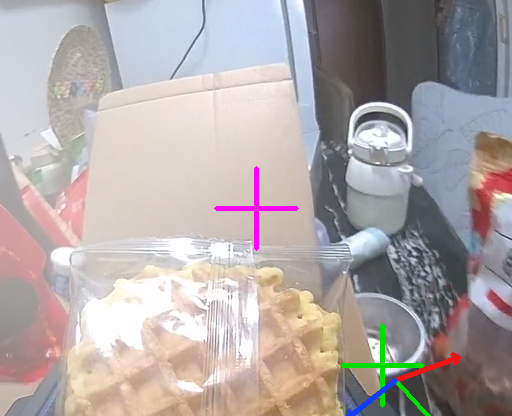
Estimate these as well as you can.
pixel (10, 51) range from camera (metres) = 0.553
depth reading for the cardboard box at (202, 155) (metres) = 0.354
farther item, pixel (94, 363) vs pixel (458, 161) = pixel (458, 161)
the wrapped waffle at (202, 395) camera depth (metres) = 0.084
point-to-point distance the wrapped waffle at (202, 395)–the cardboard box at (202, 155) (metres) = 0.291
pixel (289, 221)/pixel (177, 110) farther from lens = pixel (177, 110)
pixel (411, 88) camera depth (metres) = 3.023
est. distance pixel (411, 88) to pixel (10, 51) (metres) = 3.236
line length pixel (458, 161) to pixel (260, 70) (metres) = 0.460
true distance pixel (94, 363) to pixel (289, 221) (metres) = 0.253
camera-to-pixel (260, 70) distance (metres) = 0.386
